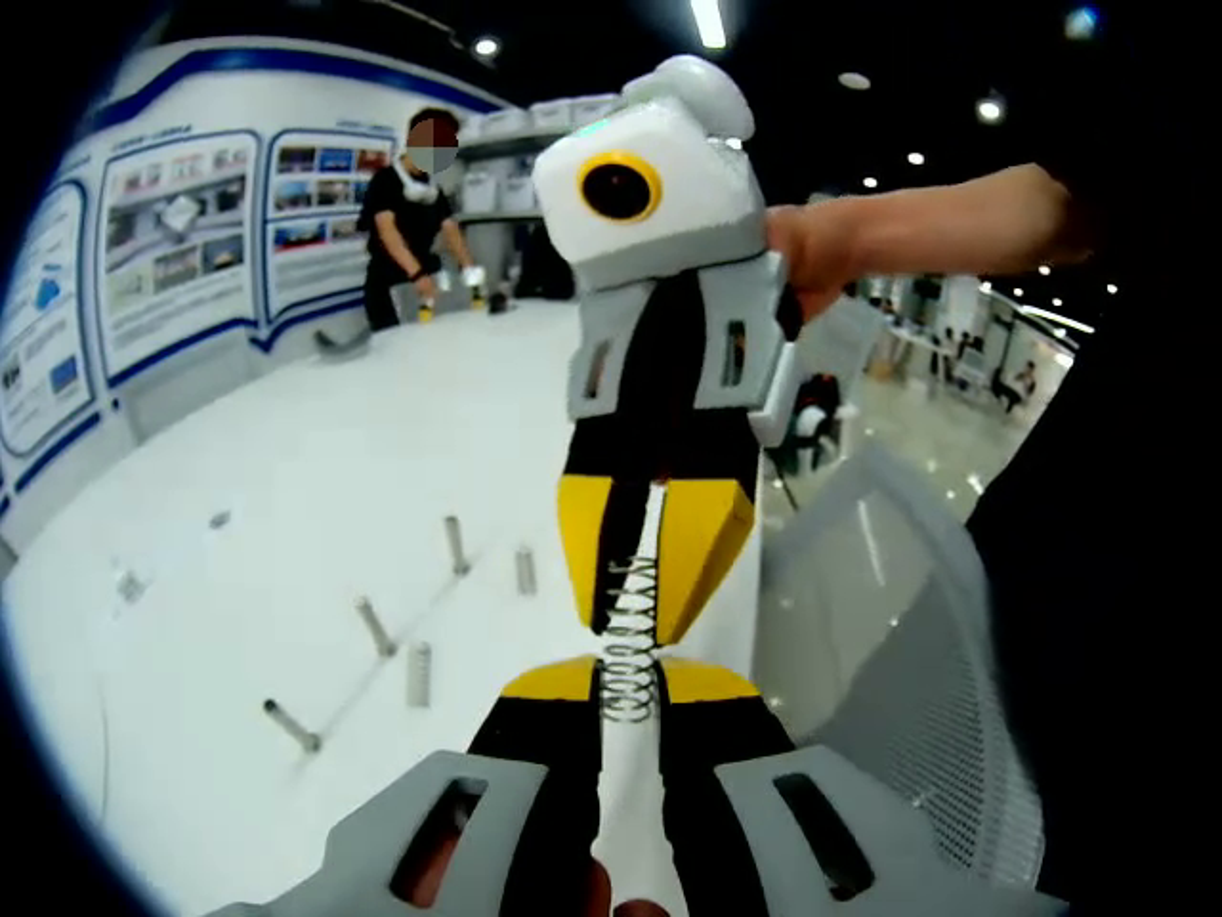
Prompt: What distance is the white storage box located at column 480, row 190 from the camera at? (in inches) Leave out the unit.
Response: 84.5

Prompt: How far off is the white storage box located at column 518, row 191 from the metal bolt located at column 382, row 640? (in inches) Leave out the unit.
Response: 108.6

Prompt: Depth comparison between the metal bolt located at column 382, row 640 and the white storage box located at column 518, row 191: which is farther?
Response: white storage box

